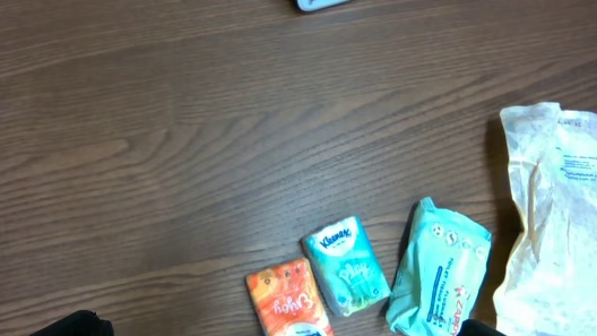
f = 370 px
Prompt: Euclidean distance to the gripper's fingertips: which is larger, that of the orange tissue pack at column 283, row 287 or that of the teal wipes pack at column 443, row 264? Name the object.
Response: The teal wipes pack

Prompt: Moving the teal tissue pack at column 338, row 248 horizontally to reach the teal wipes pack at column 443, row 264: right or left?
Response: Right

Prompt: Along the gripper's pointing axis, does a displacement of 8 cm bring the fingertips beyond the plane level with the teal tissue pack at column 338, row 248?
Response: No

